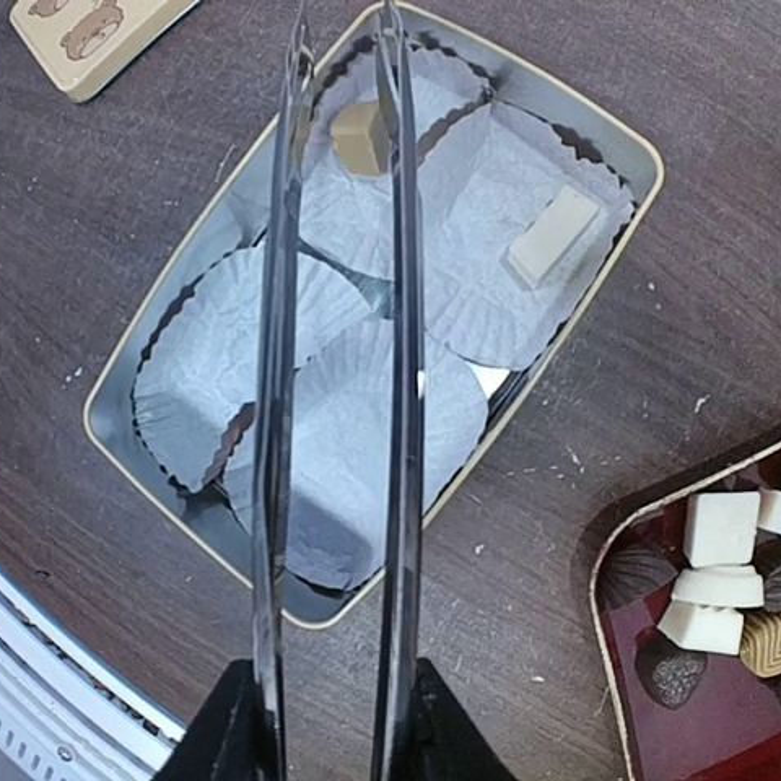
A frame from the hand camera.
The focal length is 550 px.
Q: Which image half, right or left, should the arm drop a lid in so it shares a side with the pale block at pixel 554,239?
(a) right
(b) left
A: a
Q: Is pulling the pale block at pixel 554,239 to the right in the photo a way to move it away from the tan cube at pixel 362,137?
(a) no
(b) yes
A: b
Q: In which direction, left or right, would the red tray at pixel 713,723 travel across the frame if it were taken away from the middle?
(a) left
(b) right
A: b
